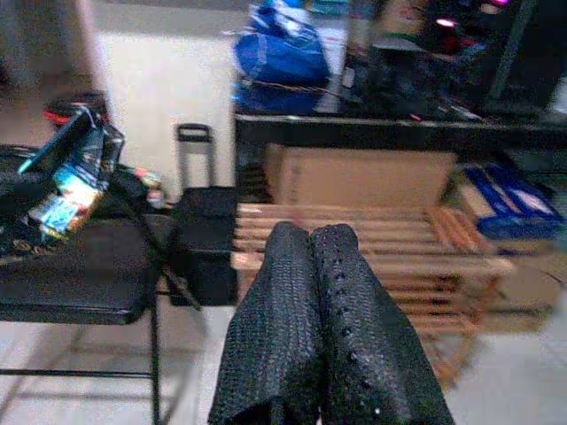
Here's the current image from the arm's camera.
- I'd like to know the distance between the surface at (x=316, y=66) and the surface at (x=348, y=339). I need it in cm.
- Approximately 121.7 cm.
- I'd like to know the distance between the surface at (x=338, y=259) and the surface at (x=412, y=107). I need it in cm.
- Approximately 99.6 cm.
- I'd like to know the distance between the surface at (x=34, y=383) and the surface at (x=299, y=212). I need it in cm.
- Approximately 85.3 cm.
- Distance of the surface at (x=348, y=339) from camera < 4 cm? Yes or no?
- No
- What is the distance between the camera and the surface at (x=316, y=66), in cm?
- Around 117.2 cm.
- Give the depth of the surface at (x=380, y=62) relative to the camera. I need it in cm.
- I'd say 102.0 cm.
